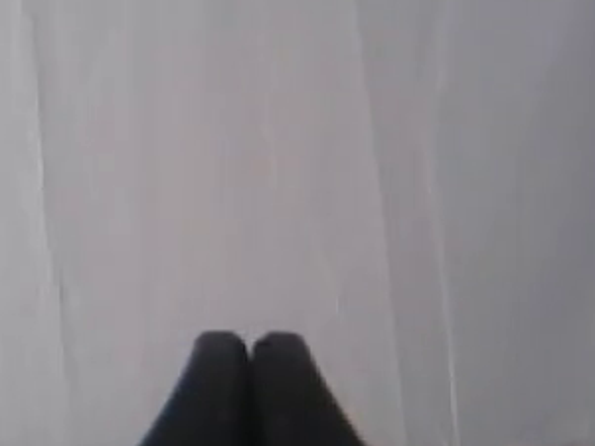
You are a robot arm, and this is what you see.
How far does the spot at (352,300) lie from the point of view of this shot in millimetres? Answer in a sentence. The spot at (352,300) lies at roughly 683 millimetres from the camera.
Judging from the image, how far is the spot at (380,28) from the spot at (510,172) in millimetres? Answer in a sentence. The spot at (380,28) and the spot at (510,172) are 131 millimetres apart.
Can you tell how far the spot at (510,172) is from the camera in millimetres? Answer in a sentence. The camera sees the spot at (510,172) at a depth of 666 millimetres.
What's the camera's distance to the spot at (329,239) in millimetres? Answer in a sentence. The camera sees the spot at (329,239) at a depth of 677 millimetres.
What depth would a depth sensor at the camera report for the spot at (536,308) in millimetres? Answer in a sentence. The spot at (536,308) is at a depth of 679 millimetres.
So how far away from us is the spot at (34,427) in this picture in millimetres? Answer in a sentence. From the viewpoint of this photo, the spot at (34,427) is 705 millimetres away.
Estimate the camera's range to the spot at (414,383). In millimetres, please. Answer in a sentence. The spot at (414,383) lies at roughly 690 millimetres from the camera.
